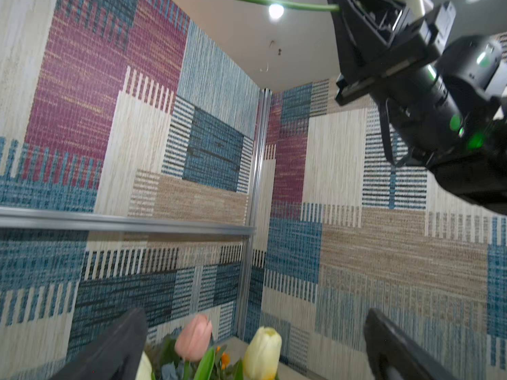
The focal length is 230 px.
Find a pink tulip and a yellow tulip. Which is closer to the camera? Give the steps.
Pink tulip: at (192, 344), depth ≈ 24.1 cm
Yellow tulip: at (260, 358), depth ≈ 21.0 cm
Compare the depths: 21.0 < 24.1
Closer: yellow tulip
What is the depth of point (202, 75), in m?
0.709
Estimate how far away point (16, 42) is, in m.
0.373
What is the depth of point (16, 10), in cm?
37.0
